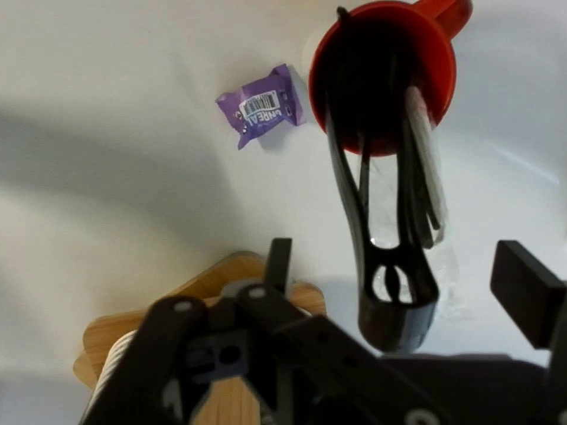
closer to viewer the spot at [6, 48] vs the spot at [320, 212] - The spot at [6, 48].
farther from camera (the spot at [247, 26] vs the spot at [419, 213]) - The spot at [247, 26].
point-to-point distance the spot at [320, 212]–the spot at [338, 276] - 75 millimeters.
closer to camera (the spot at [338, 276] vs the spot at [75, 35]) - The spot at [75, 35].
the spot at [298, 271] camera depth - 428 millimeters.
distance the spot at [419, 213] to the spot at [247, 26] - 222 millimeters.
